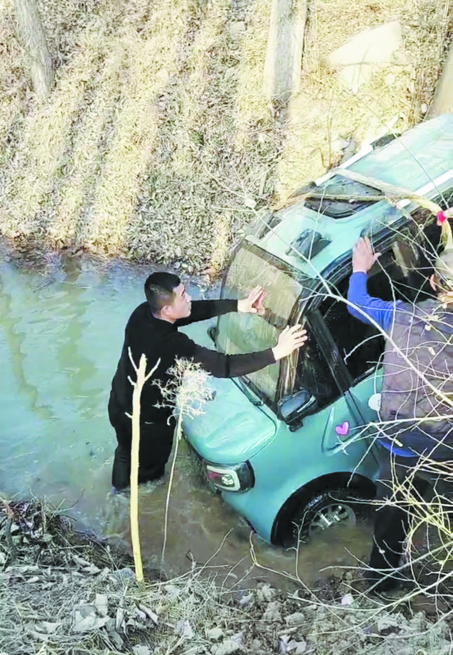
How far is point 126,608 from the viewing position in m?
3.36

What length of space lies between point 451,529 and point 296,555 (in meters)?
1.12

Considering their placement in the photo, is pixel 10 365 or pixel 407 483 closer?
pixel 407 483

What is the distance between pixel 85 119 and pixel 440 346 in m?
9.56

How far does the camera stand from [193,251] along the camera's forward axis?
866 cm

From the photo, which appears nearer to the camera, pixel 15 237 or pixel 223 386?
pixel 223 386

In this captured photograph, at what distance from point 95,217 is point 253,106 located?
10.4 feet

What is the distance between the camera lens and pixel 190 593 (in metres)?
3.67

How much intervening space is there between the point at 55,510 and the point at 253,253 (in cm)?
268

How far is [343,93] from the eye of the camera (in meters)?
9.17

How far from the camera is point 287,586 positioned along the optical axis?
4.27 metres

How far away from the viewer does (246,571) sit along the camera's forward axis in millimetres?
4434

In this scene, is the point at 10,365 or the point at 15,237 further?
the point at 15,237

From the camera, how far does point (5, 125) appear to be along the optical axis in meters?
11.6

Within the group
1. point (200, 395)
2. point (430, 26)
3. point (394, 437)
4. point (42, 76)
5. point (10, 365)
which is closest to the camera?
point (394, 437)

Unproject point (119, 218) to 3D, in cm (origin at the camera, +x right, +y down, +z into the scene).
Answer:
(-174, -178, 950)

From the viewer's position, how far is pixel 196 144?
972cm

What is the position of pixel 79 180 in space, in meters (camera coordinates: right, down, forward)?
(-2.59, -2.59, 10.27)

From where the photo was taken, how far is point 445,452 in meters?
3.46

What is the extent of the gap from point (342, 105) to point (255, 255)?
576 centimetres

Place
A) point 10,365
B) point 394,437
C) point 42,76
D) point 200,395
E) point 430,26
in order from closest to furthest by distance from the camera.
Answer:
1. point 394,437
2. point 200,395
3. point 10,365
4. point 430,26
5. point 42,76

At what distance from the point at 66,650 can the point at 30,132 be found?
1037 centimetres

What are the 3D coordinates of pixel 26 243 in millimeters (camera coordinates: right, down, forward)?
(-3396, -1438, 9953)
